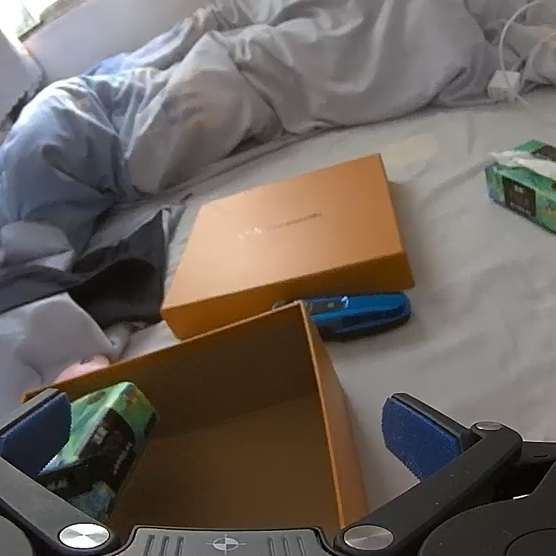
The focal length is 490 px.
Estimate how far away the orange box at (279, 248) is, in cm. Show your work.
Physical span: about 27.0 cm
Opposite edges: (174, 275), (396, 220)
Apparent span = sqrt((396 - 174)^2 + (275 - 220)^2) = 229 px
Distance = focal length * physical span / apparent span = 490 * 27.0 / 229 = 57.8 cm
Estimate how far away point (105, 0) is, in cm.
116.2
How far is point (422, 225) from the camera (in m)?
0.533
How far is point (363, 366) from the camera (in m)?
0.422
